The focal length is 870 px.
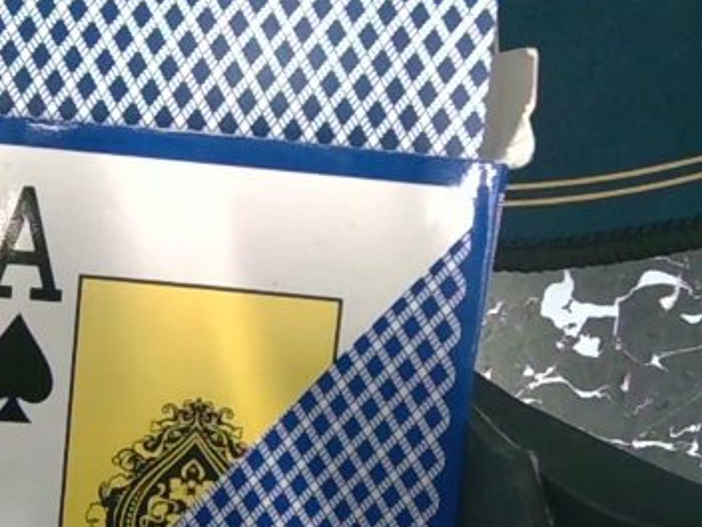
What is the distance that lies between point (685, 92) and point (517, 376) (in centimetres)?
9.3

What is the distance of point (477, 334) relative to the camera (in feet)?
0.345

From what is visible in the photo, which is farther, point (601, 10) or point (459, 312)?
point (601, 10)

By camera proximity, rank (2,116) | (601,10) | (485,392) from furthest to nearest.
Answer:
(601,10)
(485,392)
(2,116)

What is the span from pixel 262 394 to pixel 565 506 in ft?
0.118

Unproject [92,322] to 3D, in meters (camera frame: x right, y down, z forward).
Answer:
(-0.030, 0.007, 0.097)

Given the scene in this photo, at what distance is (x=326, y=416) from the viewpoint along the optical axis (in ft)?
0.337

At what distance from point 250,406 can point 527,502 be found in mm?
32

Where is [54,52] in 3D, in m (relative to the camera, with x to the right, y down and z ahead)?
(-0.035, -0.025, 0.097)

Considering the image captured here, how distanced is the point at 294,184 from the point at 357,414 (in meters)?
0.028

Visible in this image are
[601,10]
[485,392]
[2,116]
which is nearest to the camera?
[2,116]

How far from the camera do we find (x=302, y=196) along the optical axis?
0.100m

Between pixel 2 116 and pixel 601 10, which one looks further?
pixel 601 10

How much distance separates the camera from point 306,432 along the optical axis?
0.102 meters

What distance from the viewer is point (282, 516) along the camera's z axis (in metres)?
0.102

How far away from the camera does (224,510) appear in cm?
10.1

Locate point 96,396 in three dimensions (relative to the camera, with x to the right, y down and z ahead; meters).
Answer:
(-0.030, 0.016, 0.098)

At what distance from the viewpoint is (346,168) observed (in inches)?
3.95

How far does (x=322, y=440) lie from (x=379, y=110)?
0.039m

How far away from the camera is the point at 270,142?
0.324 feet

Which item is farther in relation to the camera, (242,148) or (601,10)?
(601,10)

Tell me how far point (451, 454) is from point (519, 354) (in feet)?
0.545

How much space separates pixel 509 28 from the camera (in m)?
0.255
